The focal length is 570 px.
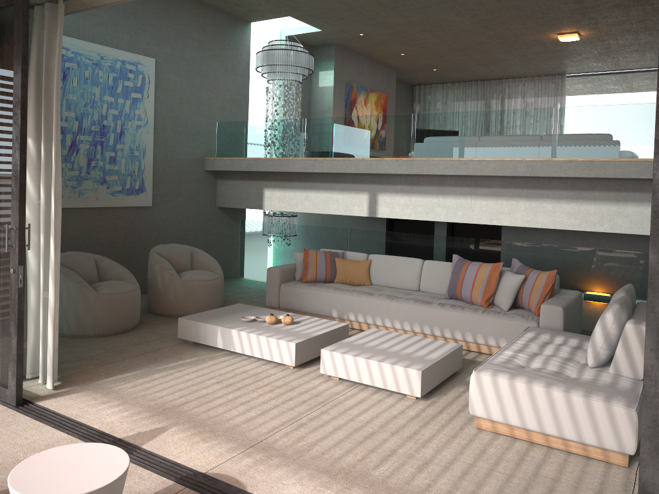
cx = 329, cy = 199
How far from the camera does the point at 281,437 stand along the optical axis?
3.62 metres

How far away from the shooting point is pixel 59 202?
14.3 ft

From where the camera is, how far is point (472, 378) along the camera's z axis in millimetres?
3800

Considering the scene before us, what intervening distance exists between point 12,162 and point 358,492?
10.2 ft

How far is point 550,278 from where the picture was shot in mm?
5542

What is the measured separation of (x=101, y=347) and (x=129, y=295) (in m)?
0.68

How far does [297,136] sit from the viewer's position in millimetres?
8101

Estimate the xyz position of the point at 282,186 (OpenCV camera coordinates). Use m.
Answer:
(-0.70, -0.19, 8.36)

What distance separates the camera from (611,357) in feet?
13.2

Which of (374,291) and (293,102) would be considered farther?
(293,102)

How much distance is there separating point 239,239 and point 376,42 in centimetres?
448

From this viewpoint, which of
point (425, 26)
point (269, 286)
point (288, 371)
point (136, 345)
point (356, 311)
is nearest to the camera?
point (288, 371)

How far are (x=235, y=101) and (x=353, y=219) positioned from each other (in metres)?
2.78

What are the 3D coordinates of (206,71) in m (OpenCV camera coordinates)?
(-1.90, -1.98, 8.77)

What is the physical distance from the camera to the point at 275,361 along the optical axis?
4.98 metres

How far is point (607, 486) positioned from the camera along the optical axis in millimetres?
3140

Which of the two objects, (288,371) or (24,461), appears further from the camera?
(288,371)

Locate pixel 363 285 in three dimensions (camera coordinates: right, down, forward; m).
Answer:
(0.41, 1.05, 6.97)

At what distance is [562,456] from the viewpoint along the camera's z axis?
3.48m

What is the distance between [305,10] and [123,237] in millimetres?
4352

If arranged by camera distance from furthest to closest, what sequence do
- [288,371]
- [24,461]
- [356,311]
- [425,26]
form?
[425,26], [356,311], [288,371], [24,461]

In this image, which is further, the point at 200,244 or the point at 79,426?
the point at 200,244

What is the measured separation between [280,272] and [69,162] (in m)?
2.89
